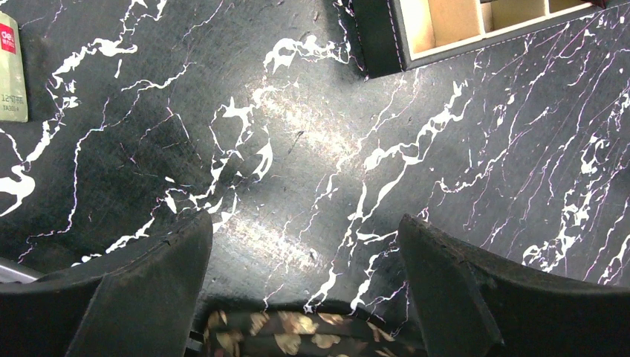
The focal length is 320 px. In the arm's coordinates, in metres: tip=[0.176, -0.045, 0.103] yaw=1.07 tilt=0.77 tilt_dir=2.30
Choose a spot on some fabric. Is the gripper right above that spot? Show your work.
Fabric: pixel (272, 334)
Going straight down, the gripper lands at: (266, 186)
Error right in the picture ≈ 0.001 m
Error up in the picture ≈ -0.115 m
Picture right, in the arm's axes = (cos(yaw), sin(yaw)) = (cos(1.07), sin(1.07)) = (0.480, 0.877)
Picture up, in the arm's axes = (-sin(yaw), cos(yaw)) = (-0.877, 0.480)
Move = error right · picture right + error up · picture up = 0.001 · (0.480, 0.877) + (-0.115) · (-0.877, 0.480) = (0.101, -0.054) m
Goal = tip + move = (0.176, -0.045) + (0.101, -0.054) = (0.277, -0.099) m
Length of the move = √(0.101² + (-0.054)²) = 0.115 m
Lined up (within 0.02 m)? 0.115 ≥ 0.02, so no
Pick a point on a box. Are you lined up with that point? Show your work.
Box: pixel (397, 39)
Going straight down, the gripper lands at: (266, 186)
Error right in the picture ≈ 0.073 m
Error up in the picture ≈ 0.097 m
Picture right, in the arm's axes = (cos(yaw), sin(yaw)) = (cos(1.07), sin(1.07)) = (0.480, 0.877)
Picture up, in the arm's axes = (-sin(yaw), cos(yaw)) = (-0.877, 0.480)
Move = error right · picture right + error up · picture up = 0.073 · (0.480, 0.877) + 0.097 · (-0.877, 0.480) = (-0.050, 0.111) m
Goal = tip + move = (0.176, -0.045) + (-0.050, 0.111) = (0.126, 0.066) m
Length of the move = √((-0.050)² + 0.111²) = 0.122 m
Lined up (within 0.02 m)? 0.122 ≥ 0.02, so no
